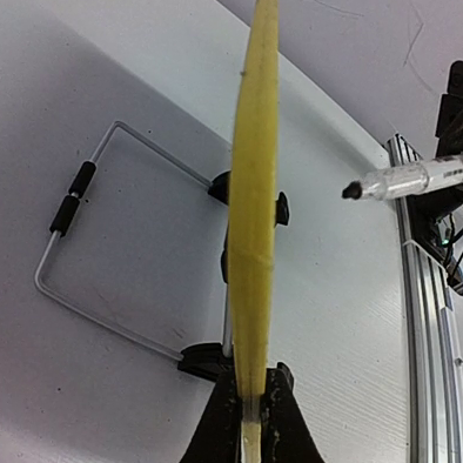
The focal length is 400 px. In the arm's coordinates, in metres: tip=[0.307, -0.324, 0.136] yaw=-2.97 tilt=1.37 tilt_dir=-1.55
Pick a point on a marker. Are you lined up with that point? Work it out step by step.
Marker: pixel (407, 180)
Spot straight below the gripper: (100, 443)
Offset right in the image ≈ 0.014 m
Offset up in the image ≈ 0.042 m
Image right, in the arm's axes = (cos(yaw), sin(yaw)) = (cos(-2.97), sin(-2.97)) = (-0.985, -0.171)
Image up, in the arm's axes = (-sin(yaw), cos(yaw)) = (0.171, -0.985)
Move = offset right × image right + offset up × image up = 0.014 × (-0.985, -0.171) + 0.042 × (0.171, -0.985) = (-0.007, -0.044) m
Target = tip + move = (0.307, -0.324) + (-0.007, -0.044) = (0.300, -0.368) m
Distance to move = √((-0.007)² + (-0.044)²) = 0.045 m
Lined up (within 0.02 m)? 0.045 ≥ 0.02, so no
